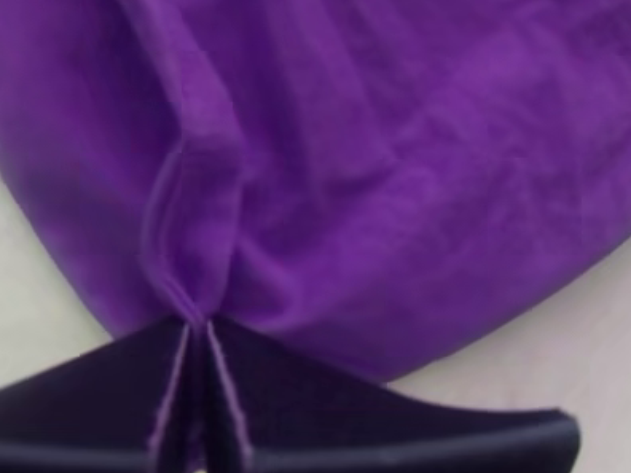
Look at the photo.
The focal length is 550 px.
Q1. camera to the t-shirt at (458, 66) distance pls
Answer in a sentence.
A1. I'd estimate 5.3 in.

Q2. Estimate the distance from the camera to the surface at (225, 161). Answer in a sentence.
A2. The depth is 4.5 in.

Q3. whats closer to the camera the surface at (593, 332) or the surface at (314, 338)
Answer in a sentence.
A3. I'd say the surface at (314, 338).

